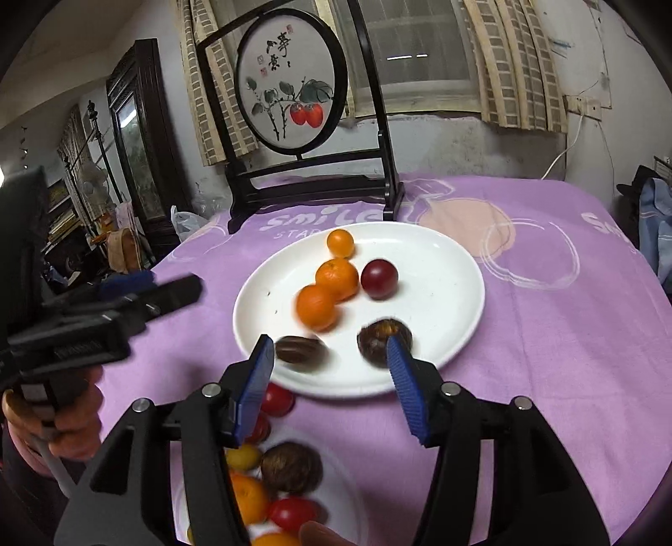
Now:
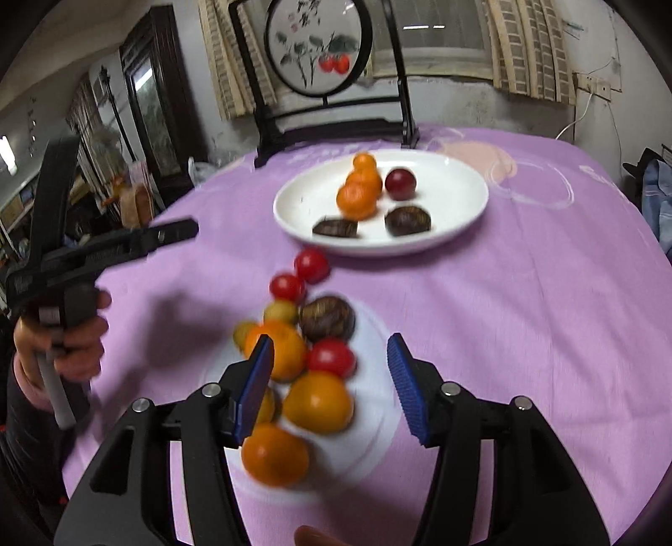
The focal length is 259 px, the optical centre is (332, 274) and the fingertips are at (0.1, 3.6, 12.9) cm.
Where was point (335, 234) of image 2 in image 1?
[300, 357]
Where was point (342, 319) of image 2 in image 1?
[303, 476]
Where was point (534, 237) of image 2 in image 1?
[534, 339]
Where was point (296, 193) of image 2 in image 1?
[261, 287]
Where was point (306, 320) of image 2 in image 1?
[266, 470]
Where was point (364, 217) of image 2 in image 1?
[335, 325]
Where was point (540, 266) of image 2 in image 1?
[538, 379]
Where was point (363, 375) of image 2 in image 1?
[329, 521]
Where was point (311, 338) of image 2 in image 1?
[271, 488]
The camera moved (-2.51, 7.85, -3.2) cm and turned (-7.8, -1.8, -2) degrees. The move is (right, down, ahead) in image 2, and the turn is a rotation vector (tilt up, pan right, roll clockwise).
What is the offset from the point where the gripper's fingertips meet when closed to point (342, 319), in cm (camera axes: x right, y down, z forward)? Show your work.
Match in image 1: (303, 476)
Lens distortion: too large to triangulate
Depth ~ 17.6 cm
Right of the camera = (x - centre x) * depth / focal length = (342 - 332) * 17.6 / 259 = 0.7 cm
Down from the camera = (y - centre y) * depth / focal length = (319 - 274) * 17.6 / 259 = 3.1 cm
Offset = (right, down, depth) - fingertips = (0.7, 3.1, 17.6) - (0.1, 3.6, 12.9) = (0.6, -0.5, 4.7) cm
Between the fingers? no
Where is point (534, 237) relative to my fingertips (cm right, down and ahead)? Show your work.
Match in image 1: (534, 339)
Lens distortion: too large to triangulate
Depth ~ 20.6 cm
Right of the camera ~ 20.8 cm
Down from the camera ~ -3.8 cm
Offset = (right, down, depth) - fingertips = (20.8, -3.8, 20.6) - (0.1, 3.6, 12.9) = (20.7, -7.4, 7.7) cm
Between the fingers? no
